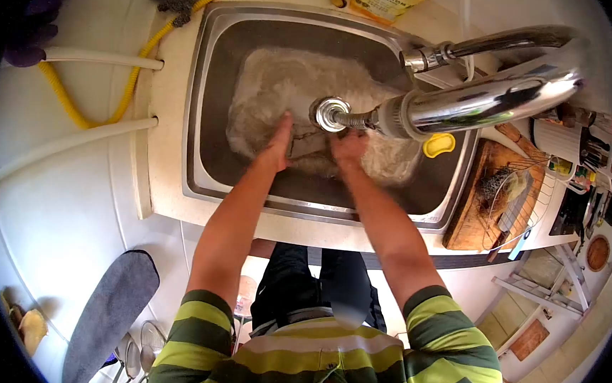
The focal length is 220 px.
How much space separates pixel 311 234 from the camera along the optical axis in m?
0.50

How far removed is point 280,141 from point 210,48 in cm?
25.8

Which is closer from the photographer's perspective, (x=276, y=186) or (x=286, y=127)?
(x=286, y=127)

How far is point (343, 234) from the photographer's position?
497mm

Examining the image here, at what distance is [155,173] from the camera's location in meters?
0.43

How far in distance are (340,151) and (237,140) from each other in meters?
0.30

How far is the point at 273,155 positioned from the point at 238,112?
0.22 m

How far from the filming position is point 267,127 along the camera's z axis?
1.939ft

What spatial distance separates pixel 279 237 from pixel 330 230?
123 mm

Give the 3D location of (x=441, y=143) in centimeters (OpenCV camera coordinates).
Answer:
(9.0, -3.1, 12.3)

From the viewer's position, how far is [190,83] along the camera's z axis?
35.1cm

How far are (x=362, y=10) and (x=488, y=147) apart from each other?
16.69 inches

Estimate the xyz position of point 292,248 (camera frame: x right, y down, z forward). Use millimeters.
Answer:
(-44, 191, 711)

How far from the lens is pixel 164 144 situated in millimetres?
407

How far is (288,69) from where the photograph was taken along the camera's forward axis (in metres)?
0.52

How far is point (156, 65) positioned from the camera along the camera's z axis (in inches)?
13.08

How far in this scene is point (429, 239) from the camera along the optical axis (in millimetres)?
502

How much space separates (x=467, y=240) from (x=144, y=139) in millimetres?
874

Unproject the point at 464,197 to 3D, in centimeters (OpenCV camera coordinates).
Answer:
(39.3, 2.0, 43.7)
